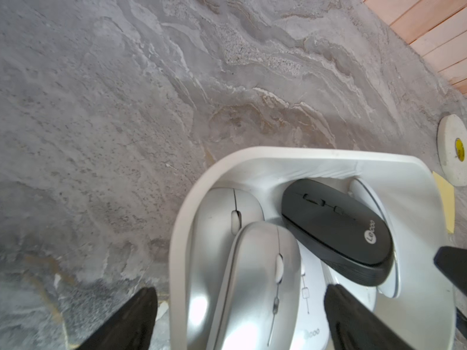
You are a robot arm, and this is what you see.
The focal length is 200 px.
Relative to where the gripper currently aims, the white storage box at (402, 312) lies 138 mm right and 84 mm down.
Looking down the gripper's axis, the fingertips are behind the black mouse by 46 mm.
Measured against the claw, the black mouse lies right.
